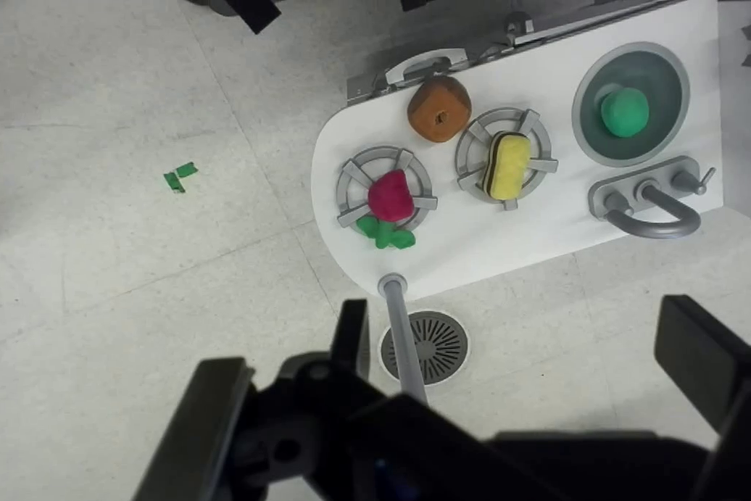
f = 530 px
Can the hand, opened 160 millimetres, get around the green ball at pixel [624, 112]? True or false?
True.
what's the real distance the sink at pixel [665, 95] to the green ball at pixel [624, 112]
Roughly 63 millimetres.
